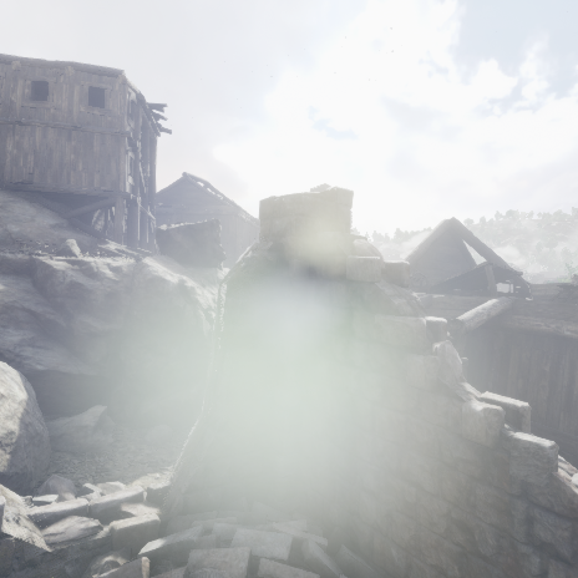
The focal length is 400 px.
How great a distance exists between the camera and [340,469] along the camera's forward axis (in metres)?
5.98

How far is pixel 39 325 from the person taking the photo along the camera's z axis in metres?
11.9

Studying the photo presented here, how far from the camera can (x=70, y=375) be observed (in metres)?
11.4

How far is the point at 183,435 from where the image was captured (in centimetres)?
1168

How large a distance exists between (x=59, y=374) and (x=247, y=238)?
28.2 m

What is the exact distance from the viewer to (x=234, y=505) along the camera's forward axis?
6225mm

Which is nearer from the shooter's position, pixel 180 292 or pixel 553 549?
pixel 553 549

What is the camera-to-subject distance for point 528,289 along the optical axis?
36.1 ft

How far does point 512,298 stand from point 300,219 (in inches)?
267

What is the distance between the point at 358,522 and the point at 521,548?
227 cm

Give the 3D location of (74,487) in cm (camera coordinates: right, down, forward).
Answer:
(-391, 362, 773)

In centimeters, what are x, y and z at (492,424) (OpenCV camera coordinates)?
(216, 142, 415)

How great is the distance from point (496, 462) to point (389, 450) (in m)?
1.44

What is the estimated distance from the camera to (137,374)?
39.6 feet

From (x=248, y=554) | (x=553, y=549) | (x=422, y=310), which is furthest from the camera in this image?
(x=422, y=310)

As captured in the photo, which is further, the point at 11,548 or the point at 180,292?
the point at 180,292

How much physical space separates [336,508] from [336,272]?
3517 mm

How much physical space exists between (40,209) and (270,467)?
16.6 meters

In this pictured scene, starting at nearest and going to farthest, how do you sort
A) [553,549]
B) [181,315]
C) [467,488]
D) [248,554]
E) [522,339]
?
[553,549] → [467,488] → [248,554] → [522,339] → [181,315]

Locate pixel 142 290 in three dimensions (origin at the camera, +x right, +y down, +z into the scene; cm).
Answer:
(-420, 3, 1183)

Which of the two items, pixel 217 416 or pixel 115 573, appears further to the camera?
pixel 217 416

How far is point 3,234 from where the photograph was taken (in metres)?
16.0

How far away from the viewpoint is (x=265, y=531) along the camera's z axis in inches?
208
